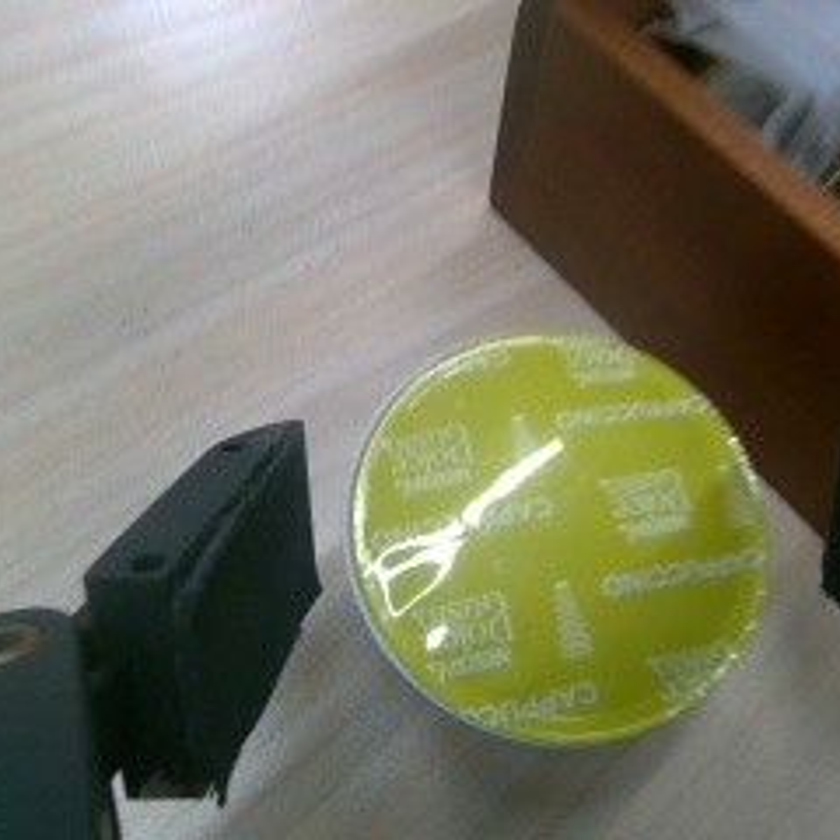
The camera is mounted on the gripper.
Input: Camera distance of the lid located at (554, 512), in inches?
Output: 3.4 in
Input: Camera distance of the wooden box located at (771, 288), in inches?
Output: 4.4 in
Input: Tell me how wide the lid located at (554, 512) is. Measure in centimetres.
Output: 4.7 cm
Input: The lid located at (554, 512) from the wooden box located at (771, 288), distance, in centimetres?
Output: 5.3 cm
